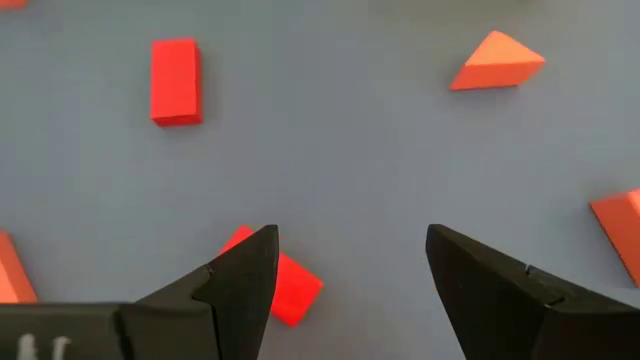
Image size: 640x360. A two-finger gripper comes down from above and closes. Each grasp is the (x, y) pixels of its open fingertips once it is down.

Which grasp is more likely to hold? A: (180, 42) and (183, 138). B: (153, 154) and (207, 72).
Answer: A

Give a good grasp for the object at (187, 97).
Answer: [[143, 91], [218, 85]]

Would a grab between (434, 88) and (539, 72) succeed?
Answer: Yes

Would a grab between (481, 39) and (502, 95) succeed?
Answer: Yes

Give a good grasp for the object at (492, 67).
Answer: [[476, 39], [492, 97]]

